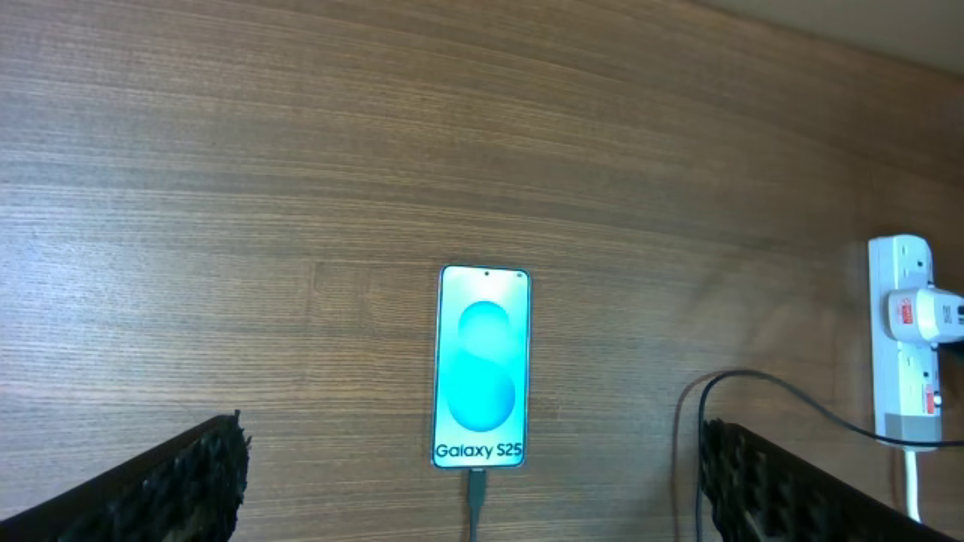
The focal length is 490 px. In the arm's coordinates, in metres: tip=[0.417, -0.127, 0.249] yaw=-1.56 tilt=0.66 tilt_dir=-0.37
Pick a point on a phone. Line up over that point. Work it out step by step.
Phone: at (479, 420)
Spot straight below the gripper: (378, 372)
Error right in the image ≈ 0.074 m
Error up in the image ≈ -0.035 m
Image right, in the arm's axes = (cos(yaw), sin(yaw)) = (cos(-1.56), sin(-1.56)) = (0.011, -1.000)
Image up, in the arm's axes = (-sin(yaw), cos(yaw)) = (1.000, 0.011)
Move = error right × image right + error up × image up = 0.074 × (0.011, -1.000) + (-0.035) × (1.000, 0.011) = (-0.034, -0.074) m
New position = tip + move = (0.417, -0.127) + (-0.034, -0.074) = (0.383, -0.201) m
Distance to move = √((-0.034)² + (-0.074)²) = 0.081 m
Already lined up (within 0.02 m)? 0.081 ≥ 0.02, so no
